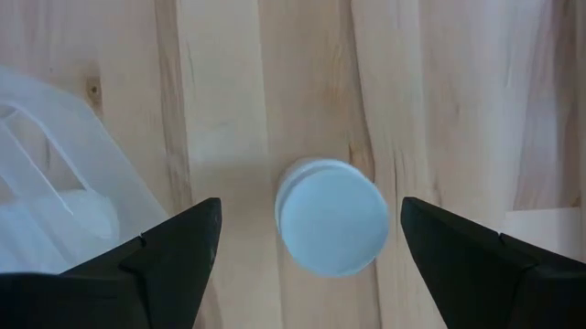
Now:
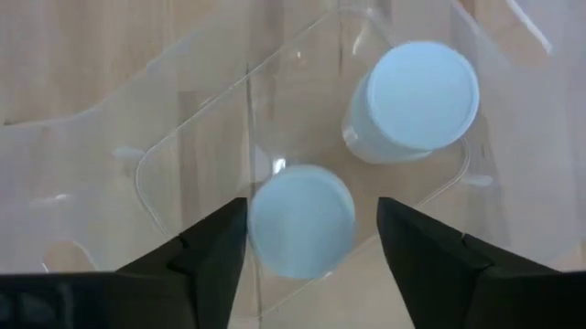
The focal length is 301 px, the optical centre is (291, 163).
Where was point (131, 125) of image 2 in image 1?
out of view
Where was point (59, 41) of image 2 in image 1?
out of view
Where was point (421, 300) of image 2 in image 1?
on the gripper
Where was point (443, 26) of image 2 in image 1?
[157, 119]
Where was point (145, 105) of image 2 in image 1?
out of view
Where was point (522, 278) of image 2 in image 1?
on the gripper
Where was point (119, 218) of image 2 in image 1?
out of view
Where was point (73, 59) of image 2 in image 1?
out of view
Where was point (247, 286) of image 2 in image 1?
out of view
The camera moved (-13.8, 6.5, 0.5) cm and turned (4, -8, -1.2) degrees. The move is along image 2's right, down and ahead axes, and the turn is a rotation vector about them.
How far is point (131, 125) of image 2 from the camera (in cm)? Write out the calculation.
Same point in image 1: out of view, so can't triangulate
Estimated depth ≈ 18.8 cm
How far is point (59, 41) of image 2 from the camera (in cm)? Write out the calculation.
Same point in image 1: out of view, so can't triangulate
Estimated depth ≈ 19.5 cm
